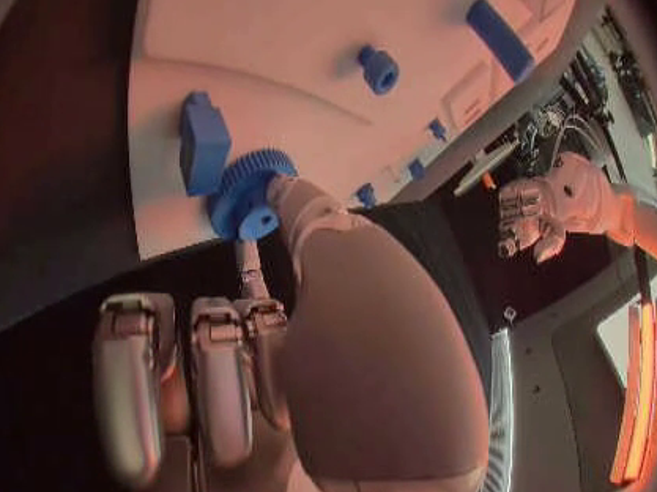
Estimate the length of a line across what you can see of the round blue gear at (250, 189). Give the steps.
Physical size ≈ 5.2 cm
Endpoints: (232, 238), (267, 148)
Size in the image = sqrt((267 - 232)^2 + (238 - 148)^2) = 97 px
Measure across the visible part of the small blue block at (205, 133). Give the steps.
Physical size ≈ 3.0 cm
Endpoints: (205, 93), (205, 194)
Size in the image = 194 - 93 = 101 px
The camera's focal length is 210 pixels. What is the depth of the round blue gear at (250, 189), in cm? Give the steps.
Distance = focal length * physical size / size in the image = 210 * 5.2 / 97 = 11.3 cm
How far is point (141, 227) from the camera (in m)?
0.094
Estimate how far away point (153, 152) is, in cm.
6.7
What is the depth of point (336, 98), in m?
0.083
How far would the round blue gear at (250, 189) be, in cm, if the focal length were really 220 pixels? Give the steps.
Distance = focal length * physical size / size in the image = 220 * 5.2 / 97 = 11.8 cm
